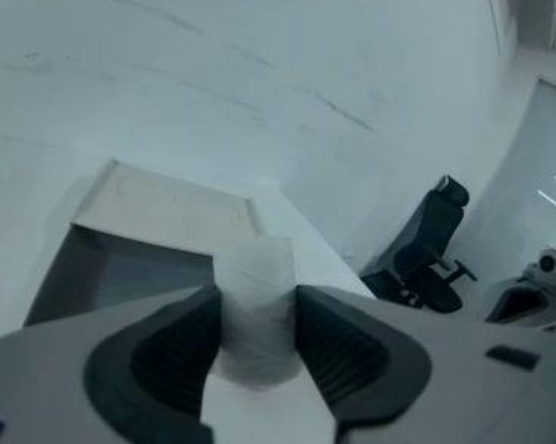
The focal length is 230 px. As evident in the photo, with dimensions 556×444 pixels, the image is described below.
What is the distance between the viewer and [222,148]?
0.467 metres

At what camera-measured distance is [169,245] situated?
20.3 cm

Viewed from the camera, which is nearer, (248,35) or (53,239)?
(53,239)

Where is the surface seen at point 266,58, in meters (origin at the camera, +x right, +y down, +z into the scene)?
(-0.017, -0.319, 0.372)

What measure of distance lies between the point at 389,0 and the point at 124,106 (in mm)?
675

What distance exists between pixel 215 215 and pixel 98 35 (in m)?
0.332

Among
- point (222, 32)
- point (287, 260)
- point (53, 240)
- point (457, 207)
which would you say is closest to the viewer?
point (287, 260)

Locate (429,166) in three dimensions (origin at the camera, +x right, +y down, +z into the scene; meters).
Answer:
(0.849, -0.275, 1.128)

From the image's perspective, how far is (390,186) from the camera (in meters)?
1.000

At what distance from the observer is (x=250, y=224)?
29.8 centimetres

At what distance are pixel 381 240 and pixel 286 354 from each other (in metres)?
1.478

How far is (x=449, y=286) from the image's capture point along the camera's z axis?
4.997 ft

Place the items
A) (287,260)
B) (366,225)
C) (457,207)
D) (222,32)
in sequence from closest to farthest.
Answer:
(287,260) < (222,32) < (366,225) < (457,207)

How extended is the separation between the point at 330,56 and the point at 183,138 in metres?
0.380

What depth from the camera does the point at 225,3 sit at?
0.871 ft

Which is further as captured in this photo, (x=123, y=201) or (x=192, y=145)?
(x=192, y=145)

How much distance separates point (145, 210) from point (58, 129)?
275 mm

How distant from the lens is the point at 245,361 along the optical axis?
0.100 meters

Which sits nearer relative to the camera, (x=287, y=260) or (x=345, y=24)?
(x=287, y=260)

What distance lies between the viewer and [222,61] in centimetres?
33.7

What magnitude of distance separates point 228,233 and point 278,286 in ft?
0.539

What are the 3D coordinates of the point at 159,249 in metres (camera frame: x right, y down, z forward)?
(-0.117, 0.031, 0.211)

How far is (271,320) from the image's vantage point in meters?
0.102
